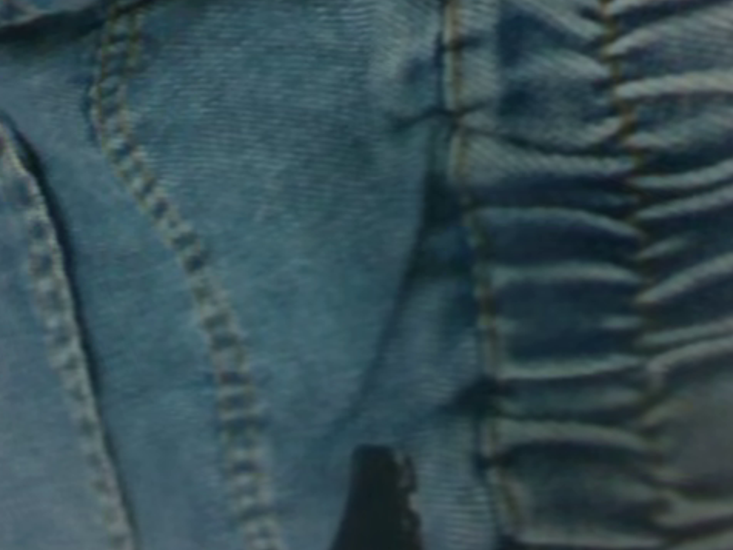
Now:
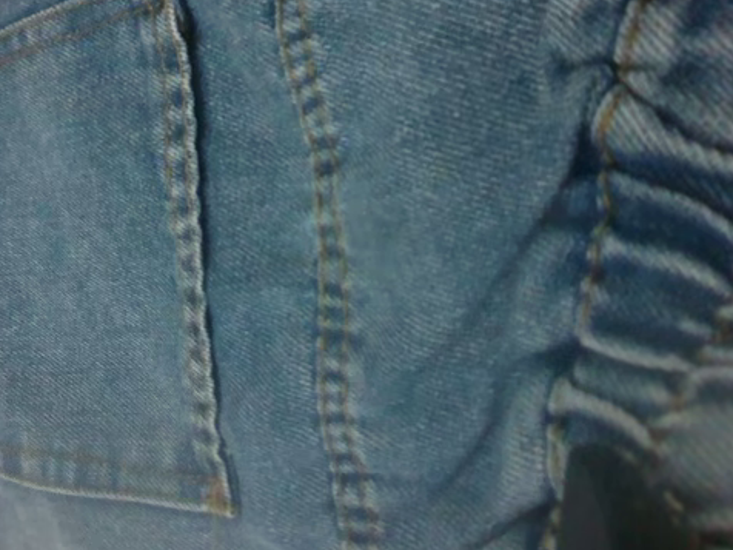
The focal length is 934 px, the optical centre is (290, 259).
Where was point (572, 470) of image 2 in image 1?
on the gripper
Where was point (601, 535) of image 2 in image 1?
on the gripper
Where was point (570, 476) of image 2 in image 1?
on the gripper
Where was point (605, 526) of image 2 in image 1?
on the gripper
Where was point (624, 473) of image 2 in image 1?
on the gripper
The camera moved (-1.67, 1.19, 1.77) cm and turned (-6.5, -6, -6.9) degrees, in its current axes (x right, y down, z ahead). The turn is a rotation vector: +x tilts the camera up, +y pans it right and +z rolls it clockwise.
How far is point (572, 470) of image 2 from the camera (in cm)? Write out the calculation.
Same point in image 1: it moves with the camera, so can't triangulate
Estimated depth ≈ 11.9 cm
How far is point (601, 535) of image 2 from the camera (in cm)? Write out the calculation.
Same point in image 1: it moves with the camera, so can't triangulate
Estimated depth ≈ 10.1 cm
